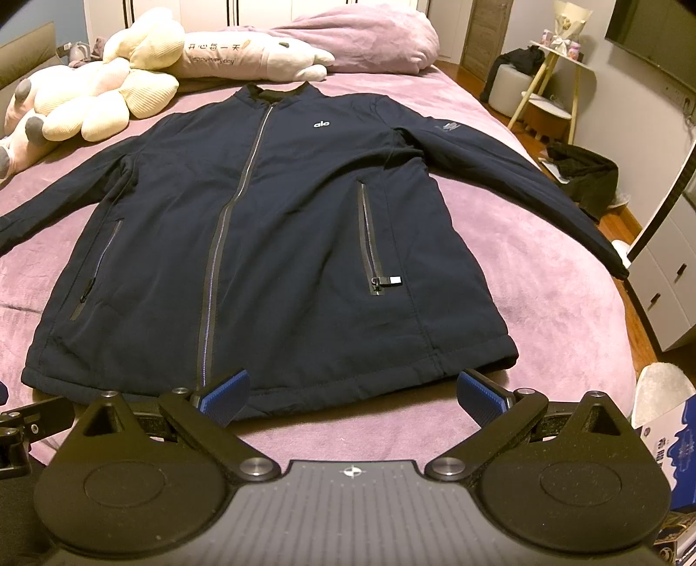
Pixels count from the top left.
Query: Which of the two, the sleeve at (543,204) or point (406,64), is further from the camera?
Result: Point (406,64) lies farther out.
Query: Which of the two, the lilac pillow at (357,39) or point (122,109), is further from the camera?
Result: The lilac pillow at (357,39) lies farther out.
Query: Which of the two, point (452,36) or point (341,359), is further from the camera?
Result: Point (452,36) lies farther out.
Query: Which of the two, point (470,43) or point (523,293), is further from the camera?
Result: Point (470,43) lies farther out.
